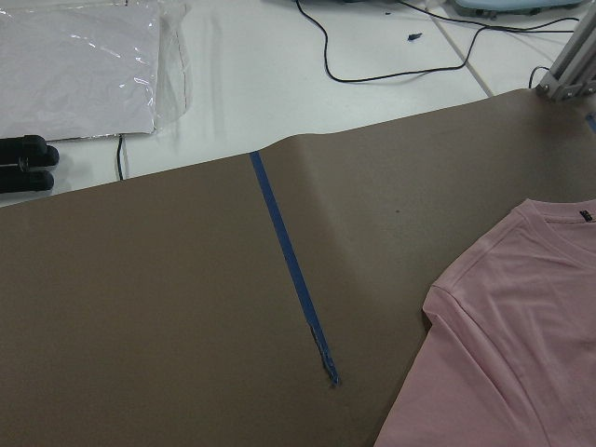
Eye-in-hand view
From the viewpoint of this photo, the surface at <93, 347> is 36cm away.
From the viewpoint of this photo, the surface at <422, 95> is 68cm away.
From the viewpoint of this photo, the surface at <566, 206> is 45cm away.
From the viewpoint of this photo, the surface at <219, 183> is 45cm away.
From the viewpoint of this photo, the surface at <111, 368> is 36cm away.
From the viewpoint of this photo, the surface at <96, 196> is 44cm away.
